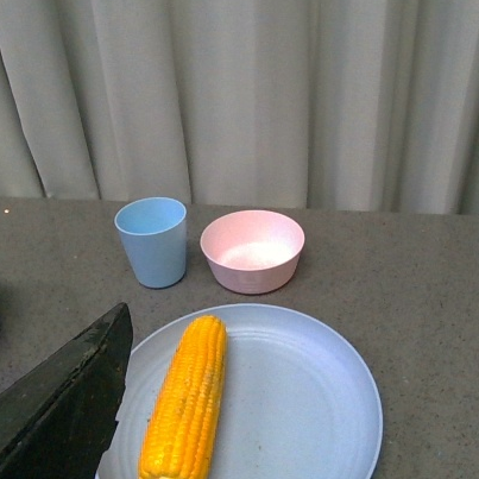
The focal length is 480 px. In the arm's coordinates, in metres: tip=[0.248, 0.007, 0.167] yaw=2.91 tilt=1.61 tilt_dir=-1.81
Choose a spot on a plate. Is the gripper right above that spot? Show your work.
Plate: pixel (300, 423)
Spot straight below the gripper: below the picture
Gap right in the picture ≈ 0.001 m
Gap up in the picture ≈ 0.182 m
Picture right, in the arm's axes = (cos(yaw), sin(yaw)) = (cos(2.91), sin(2.91)) = (-0.973, 0.230)
Picture up, in the arm's axes = (-sin(yaw), cos(yaw)) = (-0.230, -0.973)
Move = gap right × picture right + gap up × picture up = 0.001 × (-0.973, 0.230) + 0.182 × (-0.230, -0.973) = (-0.043, -0.177) m
New position = tip + move = (0.248, 0.007) + (-0.043, -0.177) = (0.205, -0.170) m
Length of the move = √((-0.043)² + (-0.177)²) = 0.182 m
Lined up (within 0.02 m)? 0.182 ≥ 0.02, so no
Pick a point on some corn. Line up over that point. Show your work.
Corn: pixel (178, 443)
Spot straight below the gripper: below the picture
Gap right in the picture ≈ -0.082 m
Gap up in the picture ≈ 0.132 m
Picture right, in the arm's axes = (cos(yaw), sin(yaw)) = (cos(2.91), sin(2.91)) = (-0.973, 0.230)
Picture up, in the arm's axes = (-sin(yaw), cos(yaw)) = (-0.230, -0.973)
Move = gap right × picture right + gap up × picture up = -0.082 × (-0.973, 0.230) + 0.132 × (-0.230, -0.973) = (0.049, -0.147) m
New position = tip + move = (0.248, 0.007) + (0.049, -0.147) = (0.297, -0.140) m
Length of the move = √(0.049² + (-0.147)²) = 0.155 m
Lined up already (within 0.02 m)? 0.155 ≥ 0.02, so no
